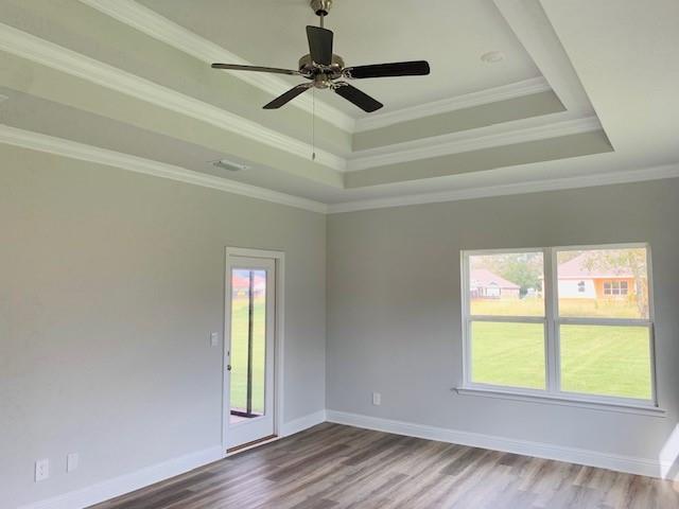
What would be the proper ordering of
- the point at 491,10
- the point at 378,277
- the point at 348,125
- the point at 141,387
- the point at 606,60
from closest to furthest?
the point at 606,60 < the point at 491,10 < the point at 141,387 < the point at 348,125 < the point at 378,277

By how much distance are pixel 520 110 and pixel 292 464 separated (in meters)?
3.75

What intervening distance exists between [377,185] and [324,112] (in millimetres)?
1018

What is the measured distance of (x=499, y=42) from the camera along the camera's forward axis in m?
3.29

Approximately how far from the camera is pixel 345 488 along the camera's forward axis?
408 cm

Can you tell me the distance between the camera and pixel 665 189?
14.3 ft

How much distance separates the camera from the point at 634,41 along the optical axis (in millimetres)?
2219

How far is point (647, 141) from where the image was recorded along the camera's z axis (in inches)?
144

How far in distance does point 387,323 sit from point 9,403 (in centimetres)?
372

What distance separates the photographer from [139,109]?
126 inches

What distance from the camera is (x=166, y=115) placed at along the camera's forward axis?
338 centimetres

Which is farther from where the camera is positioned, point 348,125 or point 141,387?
point 348,125

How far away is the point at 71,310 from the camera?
363cm

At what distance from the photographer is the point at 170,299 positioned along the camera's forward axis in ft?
14.2

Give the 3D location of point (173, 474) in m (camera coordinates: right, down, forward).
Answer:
(-1.44, 1.91, 4.26)

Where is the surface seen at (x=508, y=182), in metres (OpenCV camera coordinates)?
(1.70, -0.72, 4.95)

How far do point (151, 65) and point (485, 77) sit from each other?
2453mm

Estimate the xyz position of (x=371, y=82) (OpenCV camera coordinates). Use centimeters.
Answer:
(26, -138, 393)

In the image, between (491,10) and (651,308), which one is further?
(651,308)

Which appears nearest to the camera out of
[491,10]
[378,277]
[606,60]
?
[606,60]

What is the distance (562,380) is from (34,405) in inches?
177

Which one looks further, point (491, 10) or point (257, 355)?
point (257, 355)

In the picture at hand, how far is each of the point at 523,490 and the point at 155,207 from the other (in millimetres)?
3875
